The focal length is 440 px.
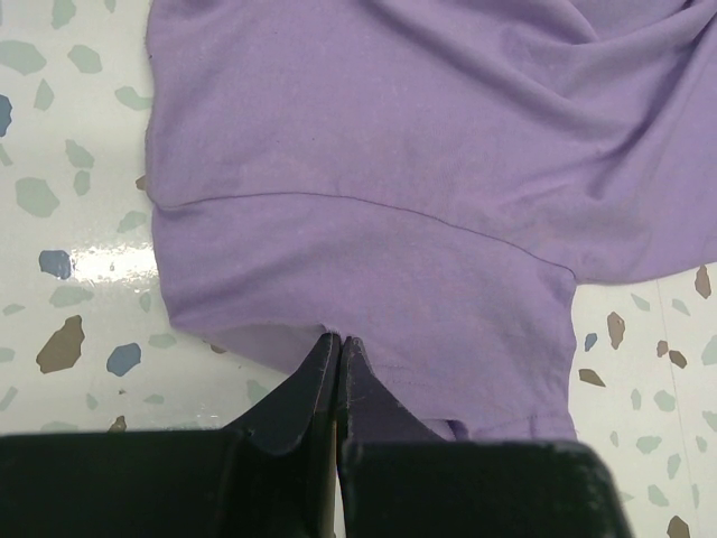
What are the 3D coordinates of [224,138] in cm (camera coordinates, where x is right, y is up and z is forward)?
(-6.9, 6.5, 21.2)

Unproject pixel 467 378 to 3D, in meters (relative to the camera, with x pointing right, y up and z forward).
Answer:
(0.052, -0.054, 0.223)

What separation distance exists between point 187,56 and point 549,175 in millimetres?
201

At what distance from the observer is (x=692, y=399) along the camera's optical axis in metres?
0.26

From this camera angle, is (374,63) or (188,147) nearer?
(188,147)

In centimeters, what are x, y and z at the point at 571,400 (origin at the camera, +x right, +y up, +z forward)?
(11.3, -7.0, 23.8)

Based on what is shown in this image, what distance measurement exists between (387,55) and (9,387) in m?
0.24

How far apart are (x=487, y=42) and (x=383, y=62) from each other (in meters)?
0.06

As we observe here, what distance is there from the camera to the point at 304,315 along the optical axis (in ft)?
0.69

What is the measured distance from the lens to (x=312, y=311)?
21.2 cm

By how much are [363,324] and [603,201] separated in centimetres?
15.7

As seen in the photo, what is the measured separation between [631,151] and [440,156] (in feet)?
0.40

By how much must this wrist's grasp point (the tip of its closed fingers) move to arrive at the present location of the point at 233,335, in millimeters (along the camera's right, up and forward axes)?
(-53, -5, 55)

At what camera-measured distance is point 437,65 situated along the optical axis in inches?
9.38

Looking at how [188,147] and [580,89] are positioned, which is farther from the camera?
[580,89]

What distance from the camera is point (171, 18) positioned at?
0.21 metres

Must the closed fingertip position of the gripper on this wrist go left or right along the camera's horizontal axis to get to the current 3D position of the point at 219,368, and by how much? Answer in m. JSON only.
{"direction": "left", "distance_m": 0.060}

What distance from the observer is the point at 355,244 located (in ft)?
0.72

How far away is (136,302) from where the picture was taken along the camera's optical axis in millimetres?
196

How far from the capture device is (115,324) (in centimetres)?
19.3

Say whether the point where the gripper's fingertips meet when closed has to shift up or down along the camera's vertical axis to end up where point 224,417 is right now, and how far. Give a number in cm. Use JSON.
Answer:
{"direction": "down", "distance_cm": 4.2}

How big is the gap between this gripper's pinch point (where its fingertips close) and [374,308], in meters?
0.07

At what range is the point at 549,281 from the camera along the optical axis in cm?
23.9

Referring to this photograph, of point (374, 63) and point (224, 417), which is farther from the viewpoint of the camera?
point (374, 63)

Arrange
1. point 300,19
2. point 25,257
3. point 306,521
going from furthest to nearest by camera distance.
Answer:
point 300,19 → point 25,257 → point 306,521

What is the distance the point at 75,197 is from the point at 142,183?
29 mm

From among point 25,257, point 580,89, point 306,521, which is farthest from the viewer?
point 580,89
